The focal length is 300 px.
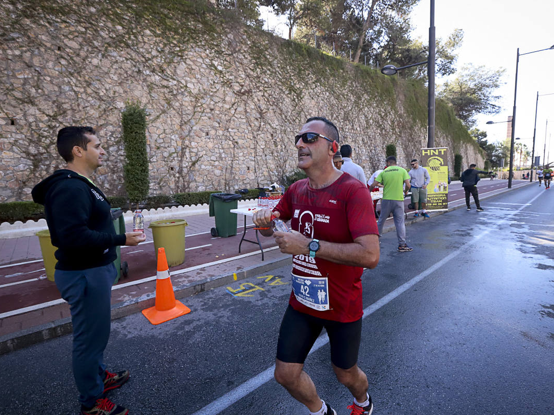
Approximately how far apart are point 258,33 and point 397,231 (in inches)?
599

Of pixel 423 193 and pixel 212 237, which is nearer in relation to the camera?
pixel 212 237

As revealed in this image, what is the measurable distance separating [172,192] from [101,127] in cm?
365

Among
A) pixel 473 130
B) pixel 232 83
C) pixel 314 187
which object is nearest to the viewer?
pixel 314 187

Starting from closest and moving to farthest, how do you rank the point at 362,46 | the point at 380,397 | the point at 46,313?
the point at 380,397 → the point at 46,313 → the point at 362,46

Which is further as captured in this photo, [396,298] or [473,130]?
[473,130]

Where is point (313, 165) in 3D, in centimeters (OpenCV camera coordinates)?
(25, -28, 195)

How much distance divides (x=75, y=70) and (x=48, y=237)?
9181 mm

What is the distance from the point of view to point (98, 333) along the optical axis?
233 cm

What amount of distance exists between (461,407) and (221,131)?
14.5 m

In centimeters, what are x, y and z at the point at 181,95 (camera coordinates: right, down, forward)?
(-436, -516, 1375)

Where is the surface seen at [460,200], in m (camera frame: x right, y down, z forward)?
(10.71, -0.41, 16.81)

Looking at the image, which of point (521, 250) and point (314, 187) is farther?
point (521, 250)

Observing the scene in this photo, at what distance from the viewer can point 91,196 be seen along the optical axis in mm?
2251

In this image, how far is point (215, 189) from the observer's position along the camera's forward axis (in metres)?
14.8

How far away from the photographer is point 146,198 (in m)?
12.0

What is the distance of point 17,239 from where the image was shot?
8586 millimetres

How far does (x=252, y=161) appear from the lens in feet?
53.8

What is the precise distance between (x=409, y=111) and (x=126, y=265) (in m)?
33.6

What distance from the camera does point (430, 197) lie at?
1198cm

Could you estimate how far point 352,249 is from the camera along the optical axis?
1.67 m

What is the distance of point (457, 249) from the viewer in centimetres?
695

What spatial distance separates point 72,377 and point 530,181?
5387cm
